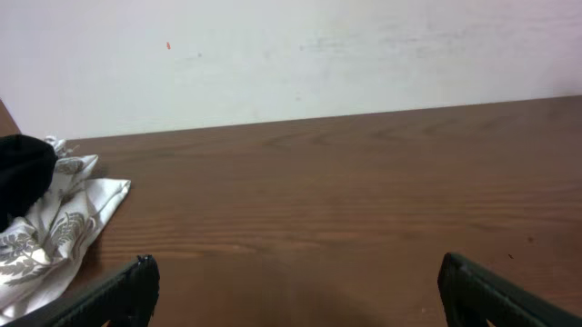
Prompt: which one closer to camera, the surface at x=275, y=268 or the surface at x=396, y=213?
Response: The surface at x=275, y=268

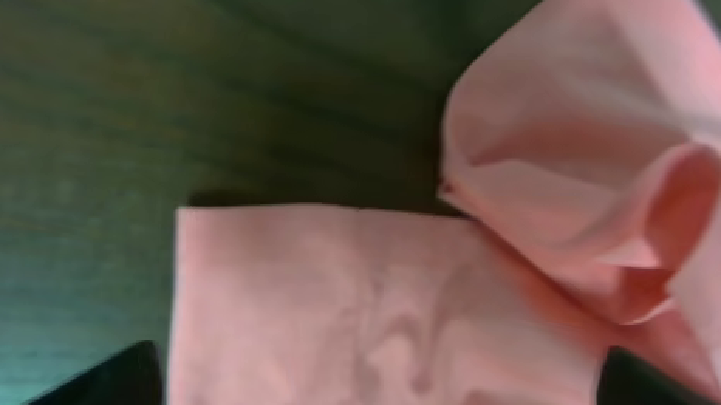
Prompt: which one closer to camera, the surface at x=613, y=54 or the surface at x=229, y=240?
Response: The surface at x=229, y=240

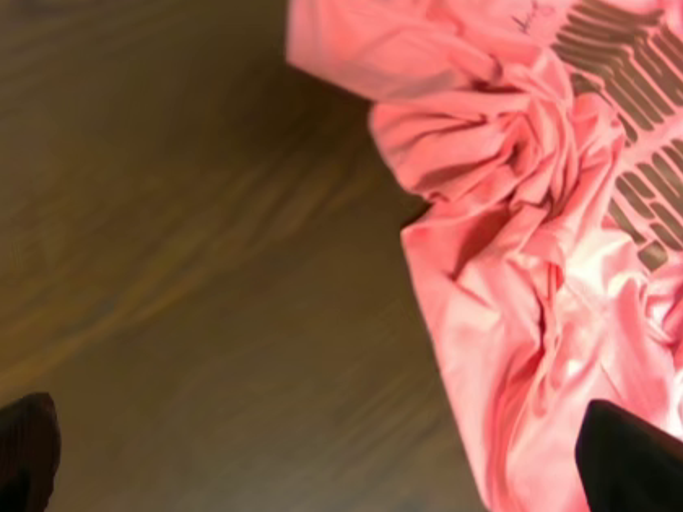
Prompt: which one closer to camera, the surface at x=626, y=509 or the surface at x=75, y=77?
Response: The surface at x=626, y=509

